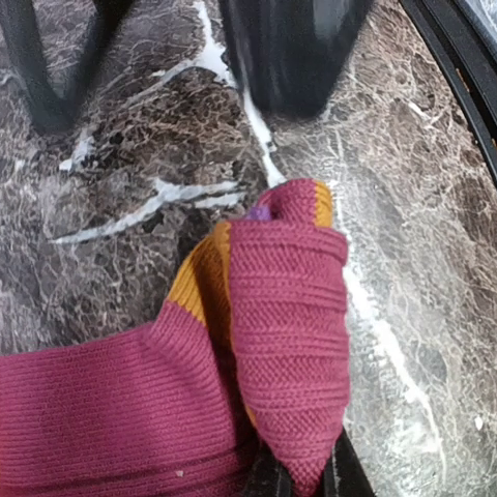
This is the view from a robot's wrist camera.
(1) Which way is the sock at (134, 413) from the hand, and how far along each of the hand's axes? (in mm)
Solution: left: 49 millimeters, up: 10 millimeters and back: 3 millimeters
